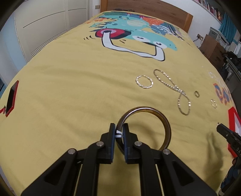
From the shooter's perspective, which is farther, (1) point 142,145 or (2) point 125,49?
(2) point 125,49

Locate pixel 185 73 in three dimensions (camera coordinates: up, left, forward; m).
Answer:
(0.091, -0.221, 0.239)

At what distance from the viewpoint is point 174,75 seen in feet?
0.744

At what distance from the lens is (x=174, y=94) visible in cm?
18.9

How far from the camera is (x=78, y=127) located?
0.141m

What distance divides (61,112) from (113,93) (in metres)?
0.110

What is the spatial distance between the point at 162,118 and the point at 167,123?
0.47 inches

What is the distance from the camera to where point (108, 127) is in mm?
145

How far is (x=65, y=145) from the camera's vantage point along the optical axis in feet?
0.403

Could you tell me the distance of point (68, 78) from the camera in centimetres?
19.5

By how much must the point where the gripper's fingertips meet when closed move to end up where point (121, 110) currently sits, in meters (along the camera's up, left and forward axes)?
(0.020, -0.004, 0.031)

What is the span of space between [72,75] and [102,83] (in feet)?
0.275

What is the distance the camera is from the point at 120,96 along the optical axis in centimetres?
17.7

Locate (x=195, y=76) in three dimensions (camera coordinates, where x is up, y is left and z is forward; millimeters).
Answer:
(91, -277, 243)

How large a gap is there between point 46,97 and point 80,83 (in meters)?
0.093

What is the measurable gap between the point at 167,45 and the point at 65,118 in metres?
0.521

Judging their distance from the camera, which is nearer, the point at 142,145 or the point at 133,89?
the point at 142,145

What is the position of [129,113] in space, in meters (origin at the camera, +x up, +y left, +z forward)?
(-0.016, -0.014, 0.123)

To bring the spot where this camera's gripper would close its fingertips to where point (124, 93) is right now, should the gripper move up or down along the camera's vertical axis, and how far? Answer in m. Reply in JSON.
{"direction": "up", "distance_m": 0.051}

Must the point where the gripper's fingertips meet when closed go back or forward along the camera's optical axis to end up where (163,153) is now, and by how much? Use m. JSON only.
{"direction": "back", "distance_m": 0.068}

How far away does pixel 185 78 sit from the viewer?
22.7cm

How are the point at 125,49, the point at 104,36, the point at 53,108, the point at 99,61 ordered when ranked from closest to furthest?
the point at 53,108 < the point at 99,61 < the point at 125,49 < the point at 104,36

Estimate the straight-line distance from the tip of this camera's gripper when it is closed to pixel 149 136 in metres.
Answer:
0.056

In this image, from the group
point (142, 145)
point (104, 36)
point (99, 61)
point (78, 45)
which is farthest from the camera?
point (104, 36)

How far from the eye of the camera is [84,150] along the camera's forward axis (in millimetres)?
71

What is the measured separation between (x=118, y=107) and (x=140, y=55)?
19.5cm

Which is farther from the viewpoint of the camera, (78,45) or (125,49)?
(78,45)
